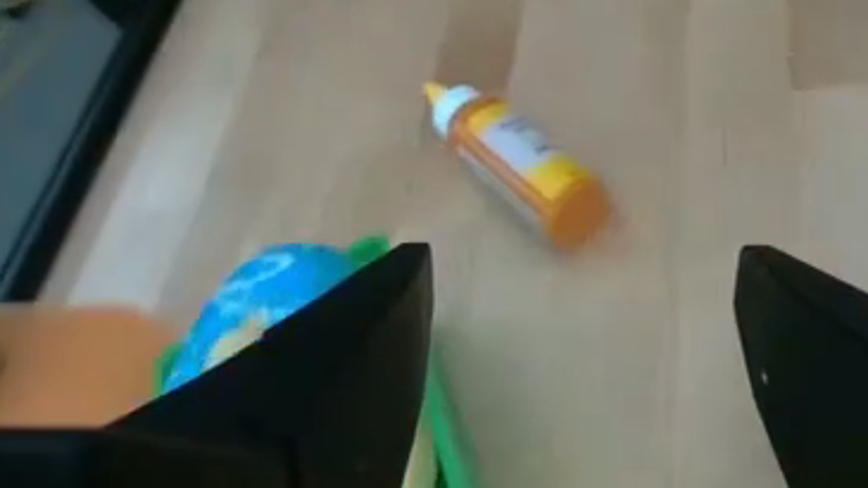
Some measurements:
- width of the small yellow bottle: 1.3in.
